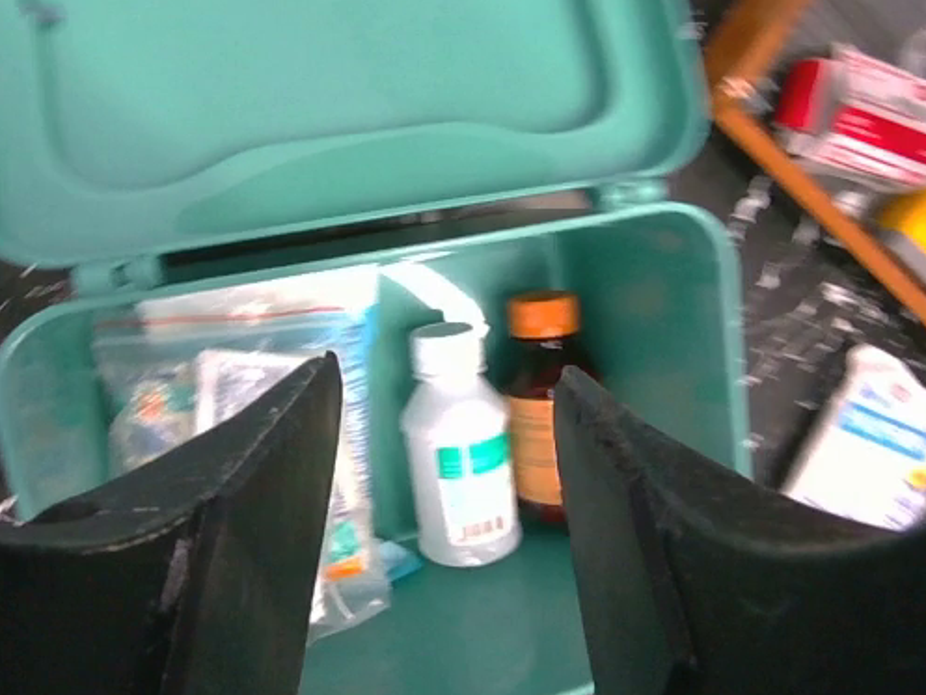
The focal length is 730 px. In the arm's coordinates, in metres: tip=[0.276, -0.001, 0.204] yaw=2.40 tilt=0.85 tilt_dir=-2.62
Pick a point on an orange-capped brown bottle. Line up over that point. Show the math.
Orange-capped brown bottle: at (543, 319)
Where the gripper would land: (329, 309)
Gap right in the picture ≈ 0.092 m
Gap up in the picture ≈ -0.007 m
Picture right, in the arm's axes = (cos(yaw), sin(yaw)) = (cos(2.40), sin(2.40)) = (-0.737, 0.675)
Picture up, in the arm's axes = (-sin(yaw), cos(yaw)) = (-0.675, -0.737)
Move = gap right * picture right + gap up * picture up = 0.092 * (-0.737, 0.675) + (-0.007) * (-0.675, -0.737) = (-0.063, 0.067) m
Target = tip + move = (0.276, -0.001) + (-0.063, 0.067) = (0.213, 0.066) m
Length of the move = sqrt((-0.063)^2 + 0.067^2) = 0.092 m
Lined up before moving (within 0.02 m)? 0.092 >= 0.02, so no
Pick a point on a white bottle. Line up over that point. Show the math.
White bottle: at (455, 418)
Where the gripper would land: (329, 309)
Gap right in the picture ≈ 0.051 m
Gap up in the picture ≈ -0.047 m
Picture right, in the arm's axes = (cos(yaw), sin(yaw)) = (cos(2.40), sin(2.40)) = (-0.737, 0.675)
Picture up, in the arm's axes = (-sin(yaw), cos(yaw)) = (-0.675, -0.737)
Move = gap right * picture right + gap up * picture up = 0.051 * (-0.737, 0.675) + (-0.047) * (-0.675, -0.737) = (-0.006, 0.069) m
Target = tip + move = (0.276, -0.001) + (-0.006, 0.069) = (0.270, 0.068) m
Length of the move = sqrt((-0.006)^2 + 0.069^2) = 0.069 m
Lined up before moving (within 0.02 m)? 0.069 >= 0.02, so no
